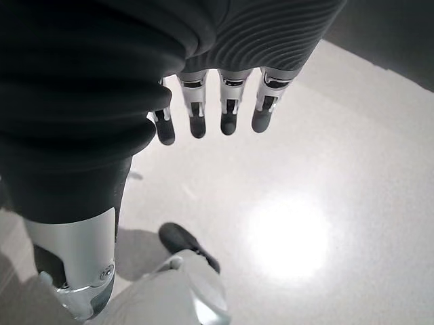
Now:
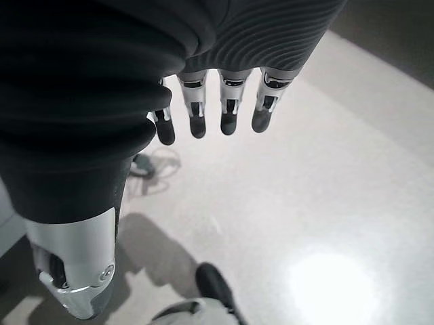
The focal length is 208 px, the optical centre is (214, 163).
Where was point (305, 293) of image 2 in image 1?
[262, 214]
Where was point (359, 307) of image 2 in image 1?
[304, 210]
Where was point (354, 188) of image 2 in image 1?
[279, 120]
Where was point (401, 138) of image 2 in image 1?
[304, 71]
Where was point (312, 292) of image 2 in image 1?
[267, 211]
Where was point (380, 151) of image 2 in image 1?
[291, 85]
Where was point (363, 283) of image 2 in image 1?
[302, 191]
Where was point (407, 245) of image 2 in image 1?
[325, 152]
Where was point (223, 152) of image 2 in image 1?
hidden
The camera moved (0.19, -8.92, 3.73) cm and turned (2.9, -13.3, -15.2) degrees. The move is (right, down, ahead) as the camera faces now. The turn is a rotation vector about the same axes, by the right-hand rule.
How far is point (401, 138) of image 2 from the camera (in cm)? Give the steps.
Match in image 1: (304, 71)
Lens distortion: small
With the camera's turn undone = (304, 71) rotated by (-2.9, 13.3, 15.2) degrees = (390, 107)
Shift in y = 107 − 138 = -31 px
Pixels from centre = 107 − 163 = -56 px
Depth = (focal length × move down − pixels from centre × move ahead) ÷ shift = (208 × (-8.92) − (-56) × 3.73) ÷ (-31) = (-1855.36 − (-208.88)) ÷ (-31) = -1646.48 ÷ (-31) = 53.1 cm
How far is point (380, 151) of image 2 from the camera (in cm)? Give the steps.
Match in image 1: (291, 85)
Lens distortion: small
With the camera's turn undone = (291, 85) rotated by (-2.9, 13.3, 15.2) degrees = (370, 119)
Shift in y = 119 − 151 = -32 px
Pixels from centre = 119 − 163 = -44 px
Depth = (focal length × move down − pixels from centre × move ahead) ÷ shift = (208 × (-8.92) − (-44) × 3.73) ÷ (-32) = (-1855.36 − (-164.12)) ÷ (-32) = -1691.24 ÷ (-32) = 52.9 cm
